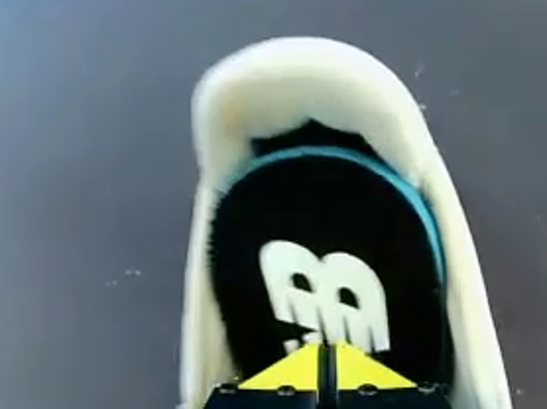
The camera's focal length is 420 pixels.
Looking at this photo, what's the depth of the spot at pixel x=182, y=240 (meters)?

The distance from the camera to the spot at pixel x=182, y=240 is 0.201 m.

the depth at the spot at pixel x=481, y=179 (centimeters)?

The z-distance from the camera to the spot at pixel x=481, y=179 is 17.6 cm.

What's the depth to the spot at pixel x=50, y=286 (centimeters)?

Measured from the camera, the spot at pixel x=50, y=286 is 21.2 cm away.

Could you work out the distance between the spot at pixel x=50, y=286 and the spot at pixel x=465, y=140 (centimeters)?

The distance from the spot at pixel x=50, y=286 to the spot at pixel x=465, y=140 is 23.6 cm.

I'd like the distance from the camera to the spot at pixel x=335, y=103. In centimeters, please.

The camera sees the spot at pixel x=335, y=103 at a depth of 8.0 cm.

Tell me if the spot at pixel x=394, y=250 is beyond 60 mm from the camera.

Yes

